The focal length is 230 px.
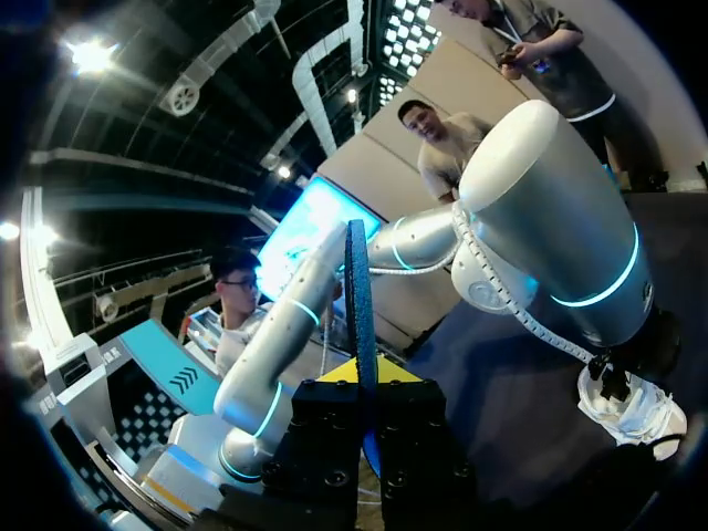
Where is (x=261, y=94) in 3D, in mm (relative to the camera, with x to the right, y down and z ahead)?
(-2135, -3508, 3235)

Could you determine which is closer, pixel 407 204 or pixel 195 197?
pixel 407 204

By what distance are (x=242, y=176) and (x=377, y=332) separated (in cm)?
526.4

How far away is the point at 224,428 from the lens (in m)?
0.39

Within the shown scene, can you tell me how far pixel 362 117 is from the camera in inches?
205.71

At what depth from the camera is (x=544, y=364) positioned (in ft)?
1.31

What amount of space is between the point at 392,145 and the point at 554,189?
230.4cm

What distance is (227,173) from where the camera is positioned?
445.1 centimetres

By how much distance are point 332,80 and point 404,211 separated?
4570 millimetres

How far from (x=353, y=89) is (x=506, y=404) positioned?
6.39 metres

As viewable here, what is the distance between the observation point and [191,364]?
1.85 m

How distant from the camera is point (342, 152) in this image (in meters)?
1.90

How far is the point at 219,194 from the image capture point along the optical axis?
15.727 ft

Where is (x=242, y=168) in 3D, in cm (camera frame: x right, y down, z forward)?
(-315.4, -257.2, 476.7)

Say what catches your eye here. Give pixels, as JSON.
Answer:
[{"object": "insole", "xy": [360, 300]}]

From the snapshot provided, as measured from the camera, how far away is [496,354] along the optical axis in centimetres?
57.2

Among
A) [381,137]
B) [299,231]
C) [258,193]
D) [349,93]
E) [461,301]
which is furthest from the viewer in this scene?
[258,193]

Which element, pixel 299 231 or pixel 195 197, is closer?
pixel 299 231
